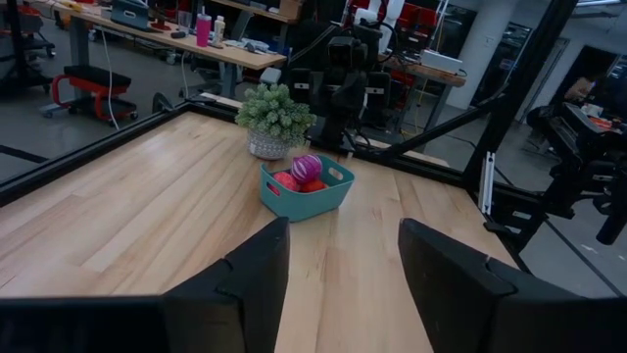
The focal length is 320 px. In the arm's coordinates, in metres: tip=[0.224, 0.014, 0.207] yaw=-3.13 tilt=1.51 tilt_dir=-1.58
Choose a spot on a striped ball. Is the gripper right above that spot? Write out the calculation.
Striped ball: at (306, 168)
Going straight down, the gripper lands: below the picture
Error right in the picture ≈ 0.009 m
Error up in the picture ≈ 0.389 m
Picture right, in the arm's axes = (cos(yaw), sin(yaw)) = (cos(-3.13), sin(-3.13)) = (-1.000, -0.012)
Picture up, in the arm's axes = (-sin(yaw), cos(yaw)) = (0.012, -1.000)
Move = error right × picture right + error up × picture up = 0.009 × (-1.000, -0.012) + 0.389 × (0.012, -1.000) = (-0.004, -0.389) m
Goal = tip + move = (0.224, 0.014) + (-0.004, -0.389) = (0.220, -0.375) m
Length of the move = √((-0.004)² + (-0.389)²) = 0.389 m
Lined up (within 0.02 m)? 0.389 ≥ 0.02, so no
